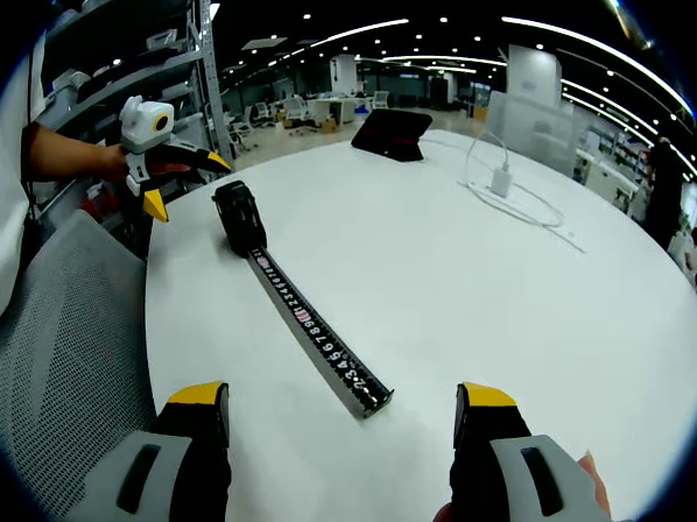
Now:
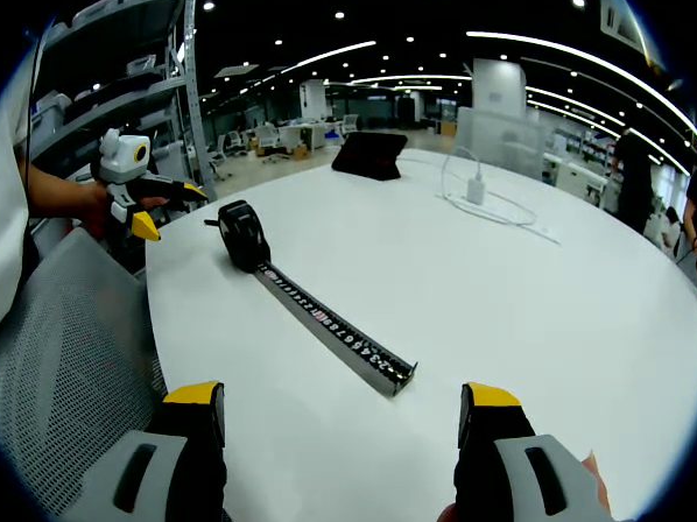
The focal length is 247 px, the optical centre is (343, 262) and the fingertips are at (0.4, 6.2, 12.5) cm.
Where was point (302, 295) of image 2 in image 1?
[289, 289]
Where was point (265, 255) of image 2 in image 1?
[260, 240]
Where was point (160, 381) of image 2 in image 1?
[146, 370]
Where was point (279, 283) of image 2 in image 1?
[268, 273]
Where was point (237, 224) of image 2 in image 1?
[230, 207]
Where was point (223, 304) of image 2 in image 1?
[213, 291]
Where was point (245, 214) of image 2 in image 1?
[240, 197]
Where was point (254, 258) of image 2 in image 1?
[247, 243]
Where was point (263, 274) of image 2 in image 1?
[256, 261]
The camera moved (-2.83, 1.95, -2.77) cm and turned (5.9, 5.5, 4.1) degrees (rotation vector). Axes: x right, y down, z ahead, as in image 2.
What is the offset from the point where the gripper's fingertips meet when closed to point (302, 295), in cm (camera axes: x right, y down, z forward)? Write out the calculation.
Same point in image 1: (289, 289)
Lens distortion: small
Corrected for the turn = (289, 289) rotated by (-5.9, -5.5, -4.1) degrees = (265, 321)
Shift in x = 265 - 302 = -37 px
Pixels from centre = 265 - 343 = -78 px
Depth = (focal length * move right - pixels from centre * move ahead) / shift = (247 * (-2.83) - (-78) * (-2.77)) / (-37) = (-699.01 - 216.06) / (-37) = -915.07 / (-37) = 24.7 cm
Right of the camera = (x - centre x) * depth / focal length = (302 - 343) * 24.7 / 247 = -4.1 cm
Down from the camera = (y - centre y) * depth / focal length = (295 - 262) * 24.7 / 247 = 3.3 cm
Offset = (right, down, depth) - fingertips = (-4.1, 3.3, 24.7) - (0.4, 6.2, 12.5) = (-4.5, -2.9, 12.2) cm
Between the fingers? no
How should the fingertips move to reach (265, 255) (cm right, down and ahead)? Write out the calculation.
Same point in image 1: (260, 240)
Lens distortion: small
Corrected for the turn = (260, 240) rotated by (-5.9, -5.5, -4.1) degrees = (232, 272)
Shift in x = 232 - 265 = -33 px
Pixels from centre = 232 - 343 = -111 px
Depth = (focal length * move right - pixels from centre * move ahead) / shift = (247 * (-2.83) - (-111) * (-2.77)) / (-33) = (-699.01 - 307.47) / (-33) = -1006.48 / (-33) = 30.5 cm
Right of the camera: about -10.0 cm
Down from the camera: about -0.9 cm
Offset = (right, down, depth) - fingertips = (-10.0, -0.9, 30.5) - (0.4, 6.2, 12.5) = (-10.4, -7.1, 18.0) cm
Between the fingers? no
